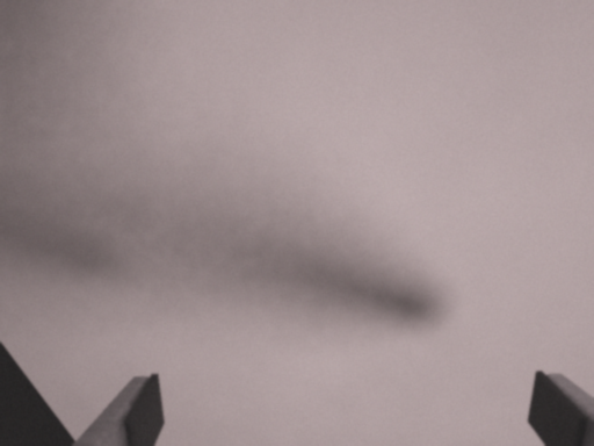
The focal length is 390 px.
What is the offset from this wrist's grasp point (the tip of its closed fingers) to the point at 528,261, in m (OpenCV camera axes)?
(0.056, -0.032, 0.016)

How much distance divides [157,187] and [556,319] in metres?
0.14

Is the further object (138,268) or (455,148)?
(138,268)

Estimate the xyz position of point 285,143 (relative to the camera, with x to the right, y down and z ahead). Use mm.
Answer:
(-3, -23, 114)

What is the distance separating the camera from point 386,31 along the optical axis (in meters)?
0.09

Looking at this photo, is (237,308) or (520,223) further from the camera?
(237,308)

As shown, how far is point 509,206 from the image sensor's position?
0.11 m

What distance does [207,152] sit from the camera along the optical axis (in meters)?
0.12

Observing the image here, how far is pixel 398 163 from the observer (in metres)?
0.11

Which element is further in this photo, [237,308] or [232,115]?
[237,308]

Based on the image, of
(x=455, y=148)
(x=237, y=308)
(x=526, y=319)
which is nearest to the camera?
(x=455, y=148)

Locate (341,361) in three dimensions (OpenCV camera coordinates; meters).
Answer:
(0.018, 0.055, 0.153)

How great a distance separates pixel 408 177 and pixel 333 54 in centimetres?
3.9

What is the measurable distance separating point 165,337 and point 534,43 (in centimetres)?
16.8

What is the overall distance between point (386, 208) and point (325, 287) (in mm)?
38

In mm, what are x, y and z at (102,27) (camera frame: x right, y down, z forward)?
(-55, -56, 110)

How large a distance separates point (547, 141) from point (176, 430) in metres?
0.21

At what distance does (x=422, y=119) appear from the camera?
0.10 metres

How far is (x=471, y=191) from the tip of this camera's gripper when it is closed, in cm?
6.5

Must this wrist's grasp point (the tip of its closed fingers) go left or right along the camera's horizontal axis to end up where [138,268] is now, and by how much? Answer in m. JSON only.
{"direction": "left", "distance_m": 0.075}

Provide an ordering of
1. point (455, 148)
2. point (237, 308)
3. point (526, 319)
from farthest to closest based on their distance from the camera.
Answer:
point (237, 308) → point (526, 319) → point (455, 148)

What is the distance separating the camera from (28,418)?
1.93m

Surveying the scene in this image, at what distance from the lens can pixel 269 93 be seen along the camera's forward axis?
108mm

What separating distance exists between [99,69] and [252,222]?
2.58 inches

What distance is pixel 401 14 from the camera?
91mm

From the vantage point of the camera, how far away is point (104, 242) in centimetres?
15.2
